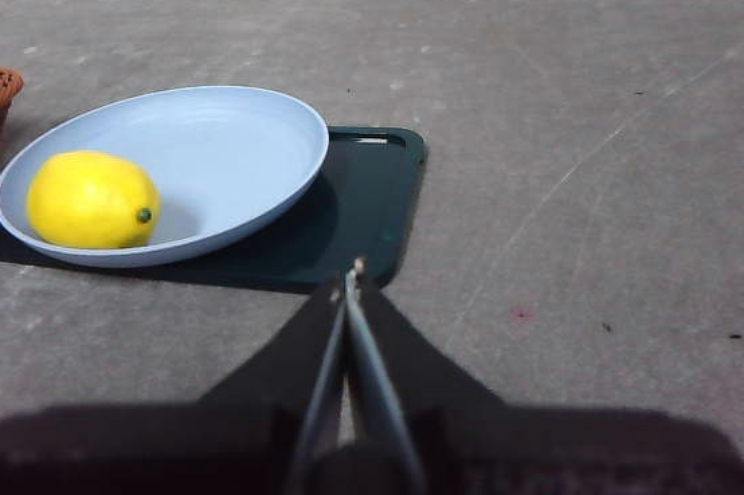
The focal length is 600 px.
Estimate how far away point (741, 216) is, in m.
0.334
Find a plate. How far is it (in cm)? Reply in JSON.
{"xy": [228, 154], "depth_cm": 41.2}
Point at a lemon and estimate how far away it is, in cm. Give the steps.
Position in the image: (91, 200)
Endpoints: (26, 199), (159, 199)
Size in the image = 159 - 26 = 133 px
Real size ≈ 6.6 cm
Distance from the camera = focal length × real size / size in the image = 600 × 6.6 / 133 = 29.8 cm
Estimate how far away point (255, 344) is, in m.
0.280
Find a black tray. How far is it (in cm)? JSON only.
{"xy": [355, 205], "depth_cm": 36.1}
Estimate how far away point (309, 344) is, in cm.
9.5
